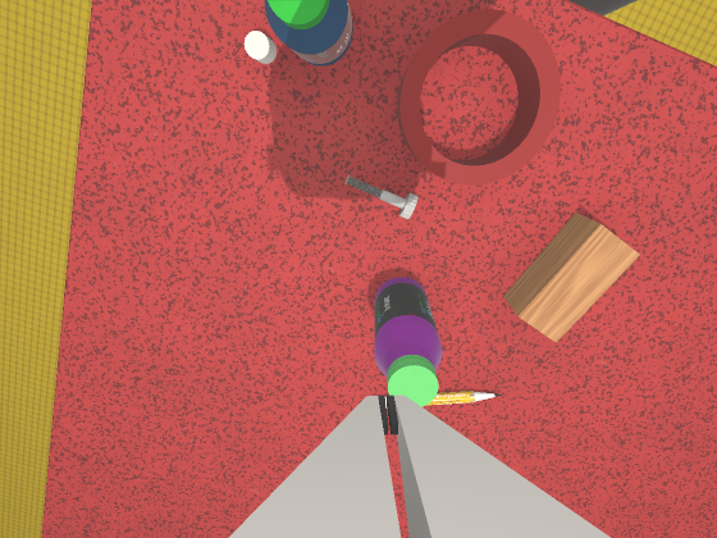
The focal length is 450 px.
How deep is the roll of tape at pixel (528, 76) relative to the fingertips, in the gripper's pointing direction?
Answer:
Approx. 0.206 m
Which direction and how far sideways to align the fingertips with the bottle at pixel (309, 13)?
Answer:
Left by 0.030 m
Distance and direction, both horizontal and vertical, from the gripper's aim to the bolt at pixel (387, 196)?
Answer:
Right by 0.017 m and up by 0.039 m
